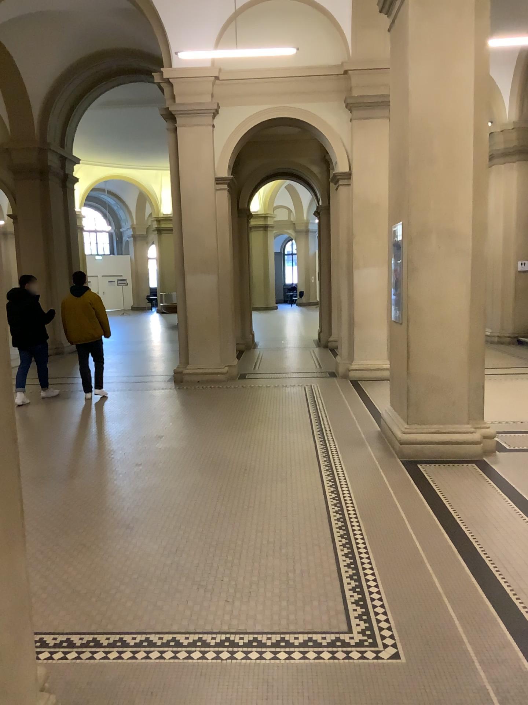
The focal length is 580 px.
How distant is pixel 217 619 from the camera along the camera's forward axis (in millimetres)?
2791

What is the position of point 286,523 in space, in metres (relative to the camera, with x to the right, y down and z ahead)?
(0.15, 1.17, 3.83)

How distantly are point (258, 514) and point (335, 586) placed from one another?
1024 mm

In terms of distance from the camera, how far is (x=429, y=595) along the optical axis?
294 cm

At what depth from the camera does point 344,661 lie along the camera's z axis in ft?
8.11

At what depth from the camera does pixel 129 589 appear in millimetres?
3070

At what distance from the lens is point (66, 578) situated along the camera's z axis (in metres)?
3.19

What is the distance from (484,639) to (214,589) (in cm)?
132

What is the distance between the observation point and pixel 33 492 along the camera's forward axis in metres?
4.44

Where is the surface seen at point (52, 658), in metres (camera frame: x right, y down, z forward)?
(-0.92, 1.37, 2.55)

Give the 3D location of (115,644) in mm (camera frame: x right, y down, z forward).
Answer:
(-660, 1340, 2617)

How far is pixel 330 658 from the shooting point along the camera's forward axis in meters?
2.49

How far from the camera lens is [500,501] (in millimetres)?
4082

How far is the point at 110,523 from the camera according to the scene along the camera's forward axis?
12.7 ft
